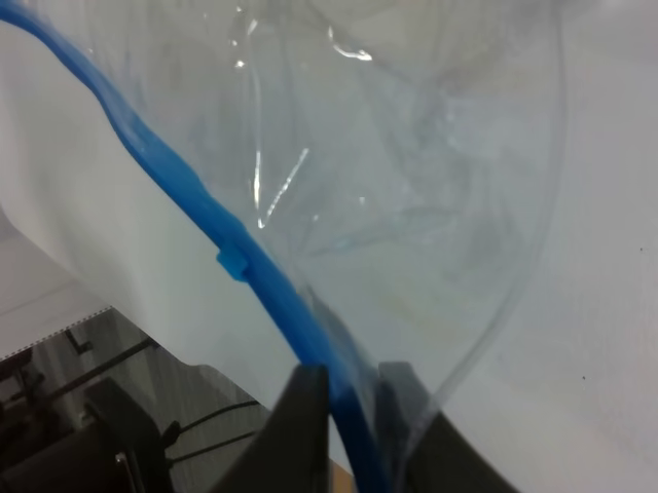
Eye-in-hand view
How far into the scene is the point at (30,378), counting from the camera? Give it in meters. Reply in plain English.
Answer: The distance from the camera to the point at (30,378) is 3.586 m.
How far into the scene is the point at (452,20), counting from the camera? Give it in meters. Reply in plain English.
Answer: The distance from the camera to the point at (452,20) is 0.216 m.
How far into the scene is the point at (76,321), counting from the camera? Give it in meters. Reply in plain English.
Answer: The distance from the camera to the point at (76,321) is 1.357 m.
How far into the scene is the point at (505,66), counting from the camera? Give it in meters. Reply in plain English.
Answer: The distance from the camera to the point at (505,66) is 0.209 m.
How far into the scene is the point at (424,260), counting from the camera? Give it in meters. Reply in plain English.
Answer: The distance from the camera to the point at (424,260) is 0.275 m.
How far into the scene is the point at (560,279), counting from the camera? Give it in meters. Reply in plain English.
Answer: The distance from the camera to the point at (560,279) is 0.226 m.
